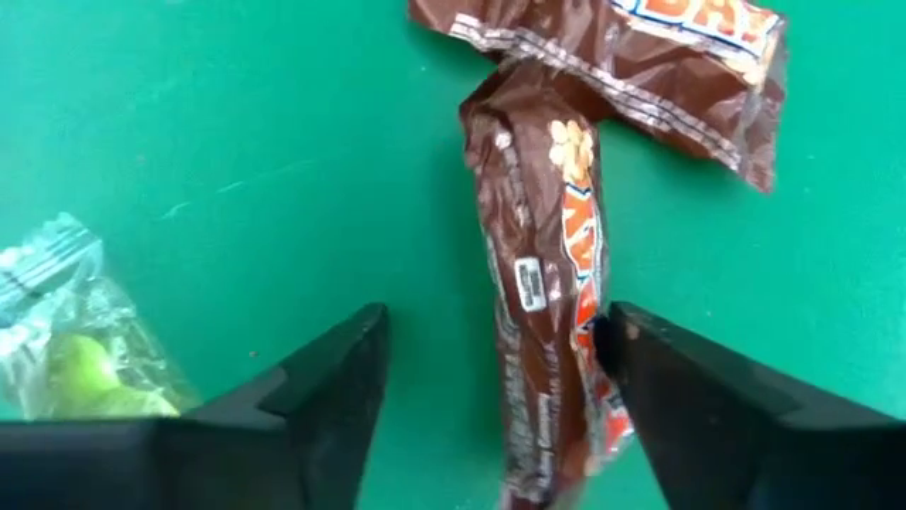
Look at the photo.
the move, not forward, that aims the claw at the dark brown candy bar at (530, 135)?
right: 0.4 cm and up: 4.6 cm
